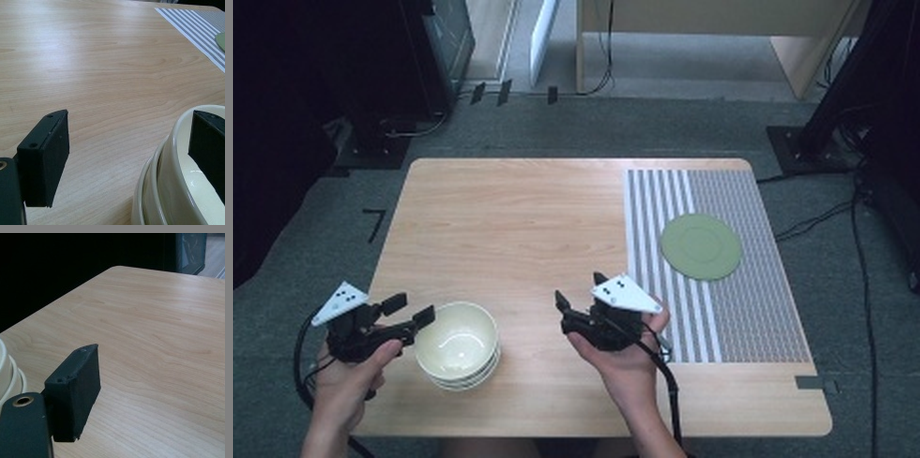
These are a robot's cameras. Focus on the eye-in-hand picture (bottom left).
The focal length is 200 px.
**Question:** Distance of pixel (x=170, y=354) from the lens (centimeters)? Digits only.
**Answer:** 29.0

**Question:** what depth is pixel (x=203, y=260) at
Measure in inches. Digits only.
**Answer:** 69.4

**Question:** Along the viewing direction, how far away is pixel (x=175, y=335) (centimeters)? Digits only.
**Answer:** 31.9

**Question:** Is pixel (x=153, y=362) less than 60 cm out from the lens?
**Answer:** Yes

